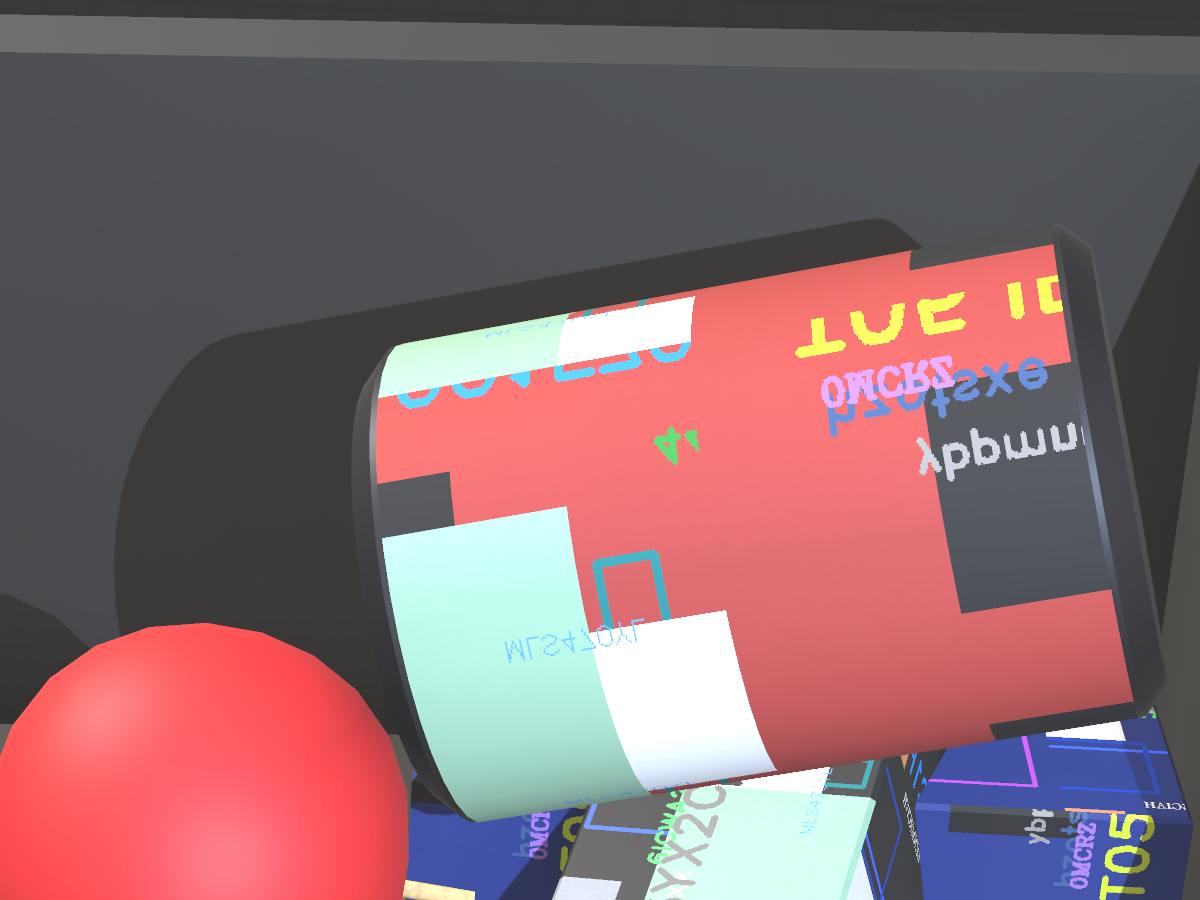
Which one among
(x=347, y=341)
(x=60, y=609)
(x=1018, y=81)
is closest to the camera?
(x=1018, y=81)

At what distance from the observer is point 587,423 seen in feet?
1.557

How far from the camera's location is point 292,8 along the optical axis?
2584mm

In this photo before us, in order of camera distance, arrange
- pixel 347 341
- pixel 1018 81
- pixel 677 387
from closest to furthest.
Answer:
pixel 677 387 < pixel 1018 81 < pixel 347 341

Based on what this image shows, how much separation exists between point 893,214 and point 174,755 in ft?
0.665

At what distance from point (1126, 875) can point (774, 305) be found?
0.119m

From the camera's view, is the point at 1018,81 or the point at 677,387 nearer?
the point at 677,387

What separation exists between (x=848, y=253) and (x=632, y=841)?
13.4 centimetres

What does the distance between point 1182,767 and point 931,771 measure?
0.101 m

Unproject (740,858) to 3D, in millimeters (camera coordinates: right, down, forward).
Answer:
(21, 62, 505)

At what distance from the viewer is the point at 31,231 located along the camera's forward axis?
0.603 m

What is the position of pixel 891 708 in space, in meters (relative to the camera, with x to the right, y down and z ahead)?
(0.042, 0.037, 0.475)

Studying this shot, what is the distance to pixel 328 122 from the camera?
23.01 inches

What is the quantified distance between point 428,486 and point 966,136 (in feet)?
0.488

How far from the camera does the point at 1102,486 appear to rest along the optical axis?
45.8cm

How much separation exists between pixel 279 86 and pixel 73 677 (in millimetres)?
155

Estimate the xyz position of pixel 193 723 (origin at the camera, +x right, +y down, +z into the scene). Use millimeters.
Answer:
(-54, 36, 445)

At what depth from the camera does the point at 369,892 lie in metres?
0.452

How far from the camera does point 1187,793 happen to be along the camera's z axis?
0.614 m

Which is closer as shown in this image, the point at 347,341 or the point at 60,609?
the point at 347,341

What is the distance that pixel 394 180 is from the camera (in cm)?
59.2

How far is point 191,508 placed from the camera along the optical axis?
64.6 cm

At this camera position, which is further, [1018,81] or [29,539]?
[29,539]
